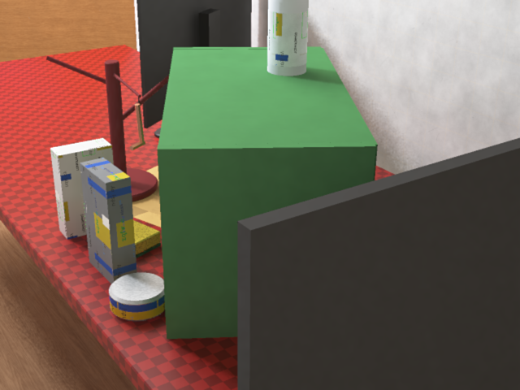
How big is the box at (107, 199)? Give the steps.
Actual span ~ 18.8 cm
Opposite edges: (103, 157), (115, 279)
Span in pixels = sqrt((115 - 103)**2 + (279 - 157)**2) = 123 px
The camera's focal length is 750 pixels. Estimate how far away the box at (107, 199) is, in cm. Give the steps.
Depth = focal length * actual span / span in pixels = 750 * 18.8 / 123 = 114.6 cm
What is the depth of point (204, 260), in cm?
99.4
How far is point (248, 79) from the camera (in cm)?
120.2
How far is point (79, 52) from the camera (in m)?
2.45
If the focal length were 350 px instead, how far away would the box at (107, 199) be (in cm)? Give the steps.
Depth = focal length * actual span / span in pixels = 350 * 18.8 / 123 = 53.5 cm
